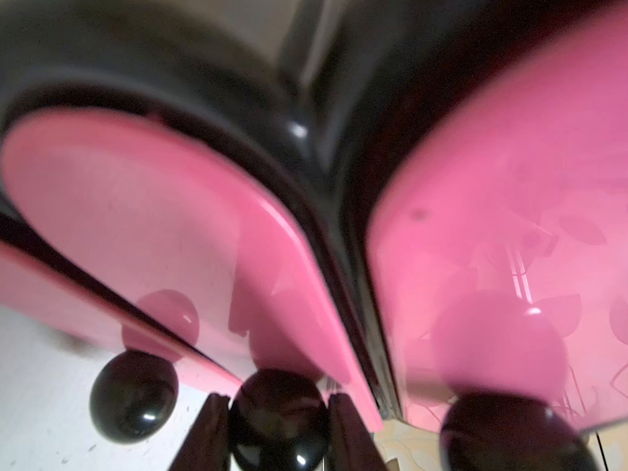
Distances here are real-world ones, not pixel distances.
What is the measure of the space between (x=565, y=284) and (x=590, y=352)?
25 millimetres

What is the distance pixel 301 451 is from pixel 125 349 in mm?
76

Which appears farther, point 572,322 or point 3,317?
point 3,317

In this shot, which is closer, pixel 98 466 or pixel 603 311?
pixel 603 311

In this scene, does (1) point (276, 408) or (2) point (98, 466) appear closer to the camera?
(1) point (276, 408)

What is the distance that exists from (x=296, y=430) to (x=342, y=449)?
0.042ft

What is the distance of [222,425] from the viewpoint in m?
0.071

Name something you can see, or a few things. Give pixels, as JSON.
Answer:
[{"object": "bottom knob", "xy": [133, 396]}]

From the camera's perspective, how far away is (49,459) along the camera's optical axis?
106 mm

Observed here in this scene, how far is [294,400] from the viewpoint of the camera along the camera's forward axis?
0.256ft

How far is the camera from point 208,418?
0.072m

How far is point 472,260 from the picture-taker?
53 millimetres

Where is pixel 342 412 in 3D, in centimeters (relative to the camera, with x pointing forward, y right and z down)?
(7.4, 0.6, 4.0)

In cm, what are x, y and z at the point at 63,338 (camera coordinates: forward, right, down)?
(11.3, -10.3, 4.0)

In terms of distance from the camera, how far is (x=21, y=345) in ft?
0.322

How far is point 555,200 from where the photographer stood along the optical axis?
1.80 inches

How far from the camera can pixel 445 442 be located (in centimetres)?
8.4

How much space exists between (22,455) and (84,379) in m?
0.029
